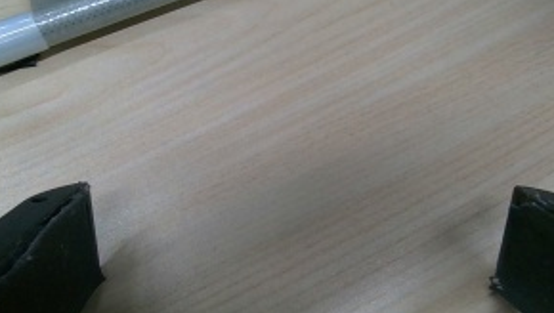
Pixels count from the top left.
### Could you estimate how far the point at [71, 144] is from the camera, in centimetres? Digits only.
11.3

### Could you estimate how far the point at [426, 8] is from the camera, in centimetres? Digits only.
14.3

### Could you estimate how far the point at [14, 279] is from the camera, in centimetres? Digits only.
5.9

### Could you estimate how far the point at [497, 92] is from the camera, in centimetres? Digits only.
12.7

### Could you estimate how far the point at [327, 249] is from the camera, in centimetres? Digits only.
10.2

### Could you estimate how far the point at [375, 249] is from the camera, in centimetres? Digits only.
10.2

